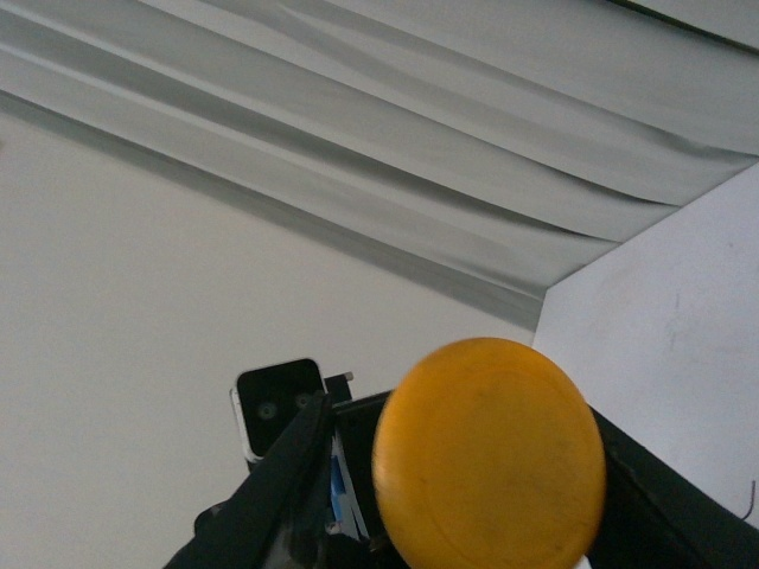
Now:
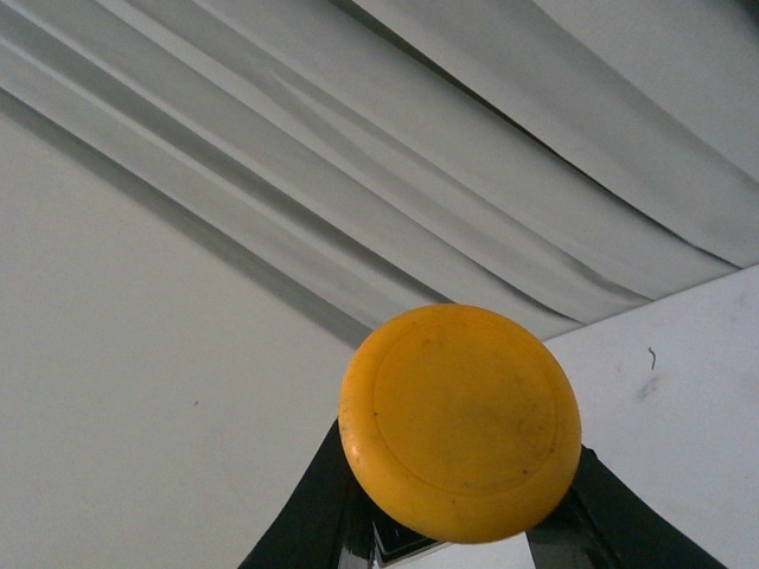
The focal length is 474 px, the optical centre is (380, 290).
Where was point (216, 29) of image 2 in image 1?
out of view
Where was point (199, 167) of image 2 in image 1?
[234, 132]
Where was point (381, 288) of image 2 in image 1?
[443, 217]
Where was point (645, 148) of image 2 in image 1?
out of view
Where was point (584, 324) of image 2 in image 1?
[679, 206]
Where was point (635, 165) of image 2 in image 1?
out of view
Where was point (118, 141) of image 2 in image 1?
[154, 127]
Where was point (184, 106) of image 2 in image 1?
[202, 68]
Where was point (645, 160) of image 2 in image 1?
out of view
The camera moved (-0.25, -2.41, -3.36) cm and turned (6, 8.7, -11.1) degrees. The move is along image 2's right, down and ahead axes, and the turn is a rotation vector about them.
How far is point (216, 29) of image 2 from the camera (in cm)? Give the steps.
In image 1: out of view, so can't triangulate
Depth by eye ≈ 48.8 cm
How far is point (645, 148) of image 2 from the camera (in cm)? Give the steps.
In image 1: out of view, so can't triangulate
Depth by eye ≈ 39.9 cm
